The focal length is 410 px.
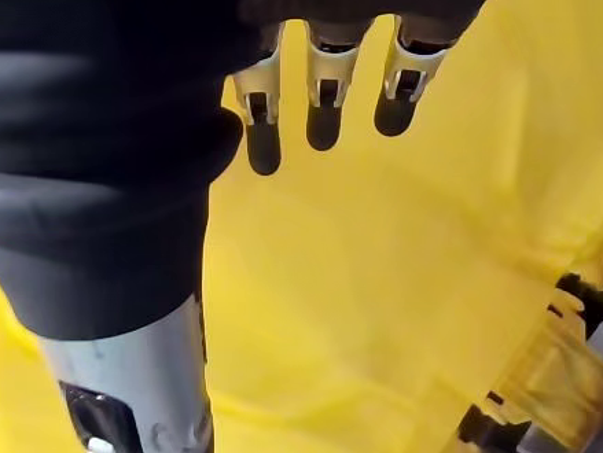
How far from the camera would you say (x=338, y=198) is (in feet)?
0.652

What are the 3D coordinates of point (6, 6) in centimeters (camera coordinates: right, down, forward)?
(-2.8, -2.1, 3.7)

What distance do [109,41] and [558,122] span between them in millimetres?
263

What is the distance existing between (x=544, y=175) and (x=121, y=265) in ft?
0.838

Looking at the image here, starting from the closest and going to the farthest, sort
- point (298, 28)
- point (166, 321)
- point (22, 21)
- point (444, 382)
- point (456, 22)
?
point (22, 21), point (166, 321), point (456, 22), point (298, 28), point (444, 382)

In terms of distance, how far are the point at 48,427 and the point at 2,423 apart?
1.3 cm

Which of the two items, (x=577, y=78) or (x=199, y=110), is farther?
(x=577, y=78)

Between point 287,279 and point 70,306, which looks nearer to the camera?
point 70,306

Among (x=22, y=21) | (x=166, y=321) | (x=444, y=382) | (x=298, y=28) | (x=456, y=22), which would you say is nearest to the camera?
(x=22, y=21)

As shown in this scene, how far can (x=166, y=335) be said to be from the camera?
0.201 ft

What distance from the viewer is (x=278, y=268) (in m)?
0.192

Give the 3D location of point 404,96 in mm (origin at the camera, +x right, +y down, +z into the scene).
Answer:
(35, -44, 144)

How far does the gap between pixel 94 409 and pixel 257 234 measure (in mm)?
123

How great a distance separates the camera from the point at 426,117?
210 mm

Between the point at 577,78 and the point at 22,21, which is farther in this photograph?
the point at 577,78

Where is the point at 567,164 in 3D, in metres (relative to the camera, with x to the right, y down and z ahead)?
(0.153, -0.036, 0.254)

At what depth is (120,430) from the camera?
0.064 metres

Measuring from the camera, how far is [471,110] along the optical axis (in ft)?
0.720

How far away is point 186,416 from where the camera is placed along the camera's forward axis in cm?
6.9

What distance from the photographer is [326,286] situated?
20.7 cm

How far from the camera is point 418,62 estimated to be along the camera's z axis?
0.124m

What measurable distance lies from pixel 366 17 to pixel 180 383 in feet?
0.227

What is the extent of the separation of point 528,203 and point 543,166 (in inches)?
0.87
